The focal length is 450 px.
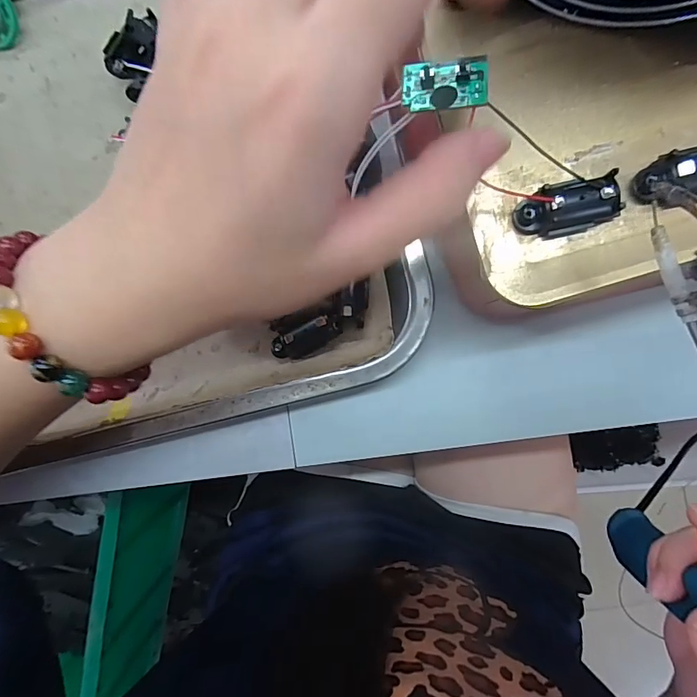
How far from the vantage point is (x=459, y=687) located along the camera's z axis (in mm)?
219

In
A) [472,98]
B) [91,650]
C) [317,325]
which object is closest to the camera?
[472,98]

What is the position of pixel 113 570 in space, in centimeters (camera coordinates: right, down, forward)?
(-27.1, 25.7, 52.9)

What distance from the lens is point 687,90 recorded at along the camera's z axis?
16.7 centimetres

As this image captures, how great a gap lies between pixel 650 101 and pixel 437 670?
0.905 ft

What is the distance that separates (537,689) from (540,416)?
5.67 inches

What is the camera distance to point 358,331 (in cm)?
23.5

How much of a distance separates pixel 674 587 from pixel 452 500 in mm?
242

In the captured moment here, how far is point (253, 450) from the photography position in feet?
0.801

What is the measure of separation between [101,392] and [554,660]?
28.8cm

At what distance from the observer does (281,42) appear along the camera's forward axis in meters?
0.095

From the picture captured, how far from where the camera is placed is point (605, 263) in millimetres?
168

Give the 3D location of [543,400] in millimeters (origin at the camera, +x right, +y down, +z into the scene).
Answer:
(100, 27, 228)

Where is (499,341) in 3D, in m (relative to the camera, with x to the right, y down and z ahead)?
(0.078, -0.004, 0.231)

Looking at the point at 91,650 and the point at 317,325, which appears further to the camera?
the point at 91,650

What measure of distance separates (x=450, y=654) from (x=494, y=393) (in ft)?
0.488

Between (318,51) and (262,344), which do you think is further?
(262,344)

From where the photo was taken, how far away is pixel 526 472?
1.327 ft

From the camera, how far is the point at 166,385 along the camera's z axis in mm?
243

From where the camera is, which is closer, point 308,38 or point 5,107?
point 308,38

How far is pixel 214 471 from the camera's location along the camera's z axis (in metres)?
0.246

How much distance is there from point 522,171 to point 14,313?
176mm

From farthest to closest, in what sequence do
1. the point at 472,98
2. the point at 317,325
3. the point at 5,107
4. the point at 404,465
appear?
the point at 404,465
the point at 5,107
the point at 317,325
the point at 472,98
